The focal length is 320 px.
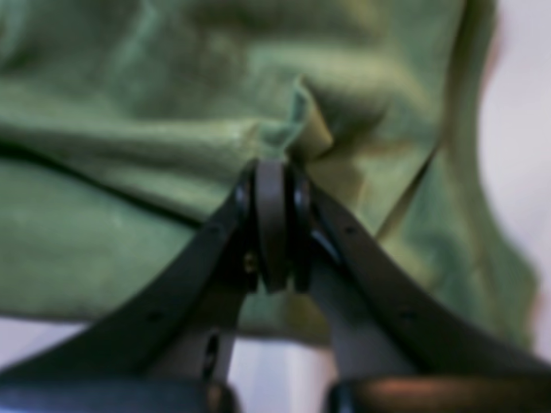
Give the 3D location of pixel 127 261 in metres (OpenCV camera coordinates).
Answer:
(-0.057, 0.021, 0.123)

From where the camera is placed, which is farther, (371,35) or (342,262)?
(371,35)

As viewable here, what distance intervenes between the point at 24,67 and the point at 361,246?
0.150 meters

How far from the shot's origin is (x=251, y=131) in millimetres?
119

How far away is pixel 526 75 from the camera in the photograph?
15.0 centimetres

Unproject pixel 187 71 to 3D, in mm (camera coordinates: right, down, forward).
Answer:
(-35, -54, 126)

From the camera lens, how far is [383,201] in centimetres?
12.2

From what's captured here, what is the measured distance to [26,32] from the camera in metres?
0.126

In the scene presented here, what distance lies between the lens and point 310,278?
9.5cm

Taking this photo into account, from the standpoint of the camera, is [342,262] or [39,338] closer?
[342,262]

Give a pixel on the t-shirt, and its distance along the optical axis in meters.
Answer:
(89, 218), 0.127 meters

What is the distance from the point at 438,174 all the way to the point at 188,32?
11.3cm

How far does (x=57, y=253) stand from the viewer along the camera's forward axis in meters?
0.125

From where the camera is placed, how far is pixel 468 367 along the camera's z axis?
0.153 ft

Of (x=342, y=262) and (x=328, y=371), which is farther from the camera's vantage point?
(x=328, y=371)

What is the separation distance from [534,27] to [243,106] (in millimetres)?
156

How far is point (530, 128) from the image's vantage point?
145 mm

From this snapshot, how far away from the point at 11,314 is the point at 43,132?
2.85 inches
